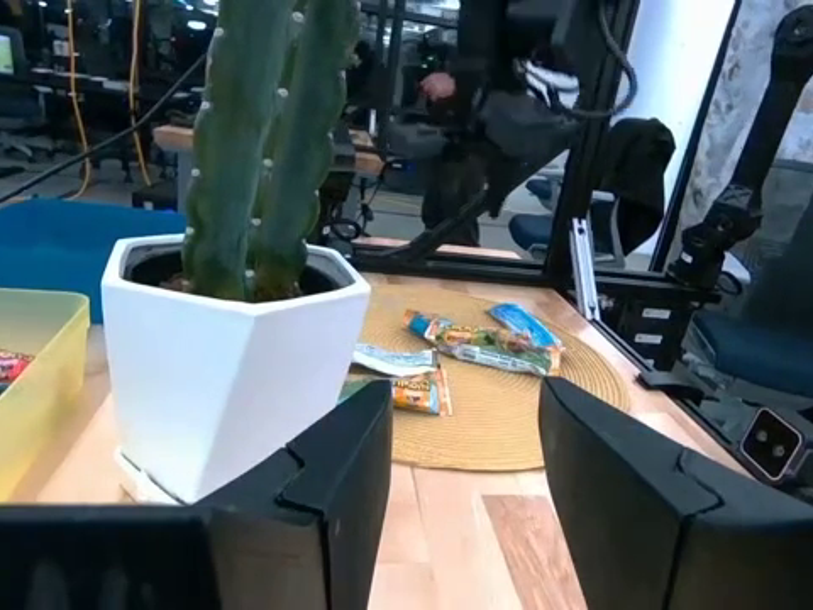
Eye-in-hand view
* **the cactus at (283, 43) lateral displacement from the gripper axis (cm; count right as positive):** -7.2
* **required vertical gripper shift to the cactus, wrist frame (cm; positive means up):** +8.4
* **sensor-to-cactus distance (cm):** 24.3
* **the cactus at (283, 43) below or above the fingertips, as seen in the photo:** above
